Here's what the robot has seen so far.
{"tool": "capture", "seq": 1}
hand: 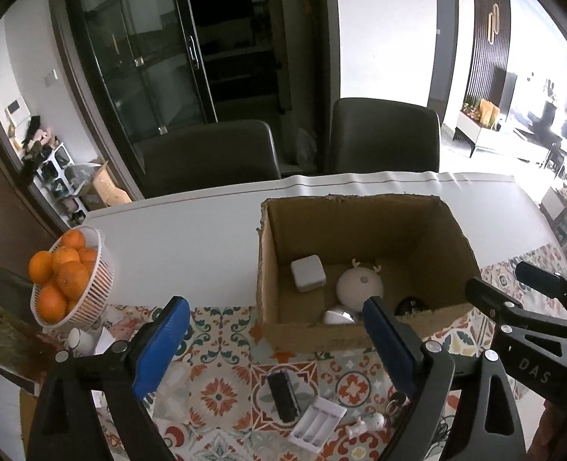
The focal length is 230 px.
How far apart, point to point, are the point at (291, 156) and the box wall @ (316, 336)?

Somewhere around 164.4 cm.

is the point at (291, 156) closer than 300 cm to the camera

Yes

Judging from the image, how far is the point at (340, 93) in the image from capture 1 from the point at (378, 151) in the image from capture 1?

67.5 cm

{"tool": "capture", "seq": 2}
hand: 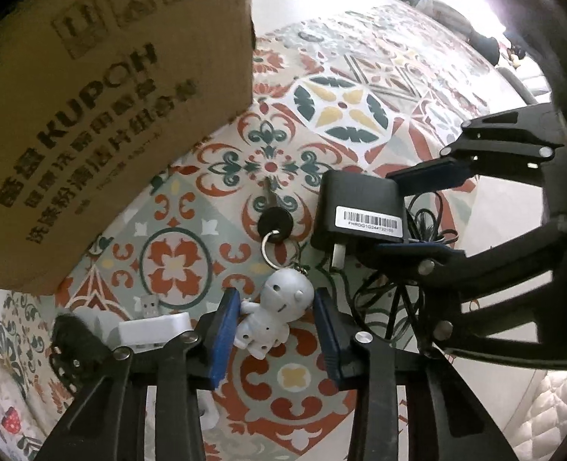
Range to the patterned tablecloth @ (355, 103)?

18.2 cm or so.

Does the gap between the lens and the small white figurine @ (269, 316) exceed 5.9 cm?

Yes

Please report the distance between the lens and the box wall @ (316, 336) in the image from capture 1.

20.6 cm.

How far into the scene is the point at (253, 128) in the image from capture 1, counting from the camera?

51.6 cm from the camera.

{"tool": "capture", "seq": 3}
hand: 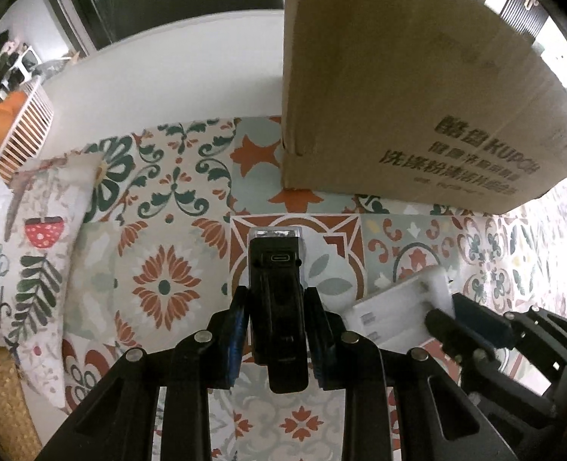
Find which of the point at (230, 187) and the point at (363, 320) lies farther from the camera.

The point at (230, 187), I'd say.

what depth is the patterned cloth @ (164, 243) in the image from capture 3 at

About 15.3 cm from the camera.

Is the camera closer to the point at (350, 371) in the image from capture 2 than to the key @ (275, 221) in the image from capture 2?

Yes

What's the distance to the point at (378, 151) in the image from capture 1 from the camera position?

About 66.1 cm from the camera.

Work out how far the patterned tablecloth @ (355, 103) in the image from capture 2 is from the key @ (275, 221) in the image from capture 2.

The distance is about 13.6 cm.

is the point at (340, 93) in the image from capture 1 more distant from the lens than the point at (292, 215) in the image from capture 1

Yes

